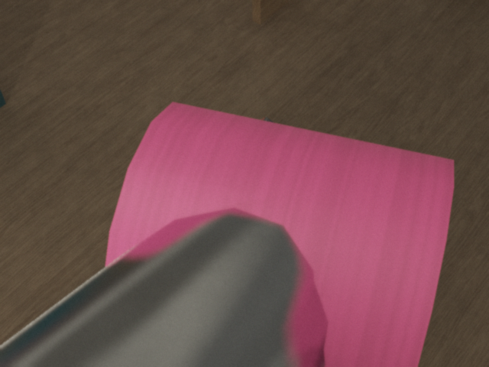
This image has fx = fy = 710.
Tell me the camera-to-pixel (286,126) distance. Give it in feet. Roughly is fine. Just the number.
1
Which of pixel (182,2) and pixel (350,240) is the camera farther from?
pixel (182,2)
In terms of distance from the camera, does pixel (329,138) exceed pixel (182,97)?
Nope.
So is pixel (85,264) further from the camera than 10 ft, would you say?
Nope.
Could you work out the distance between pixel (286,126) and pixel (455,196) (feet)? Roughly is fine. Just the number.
5
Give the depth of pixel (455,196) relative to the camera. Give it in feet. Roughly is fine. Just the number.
6
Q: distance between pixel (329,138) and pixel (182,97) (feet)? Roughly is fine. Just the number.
6
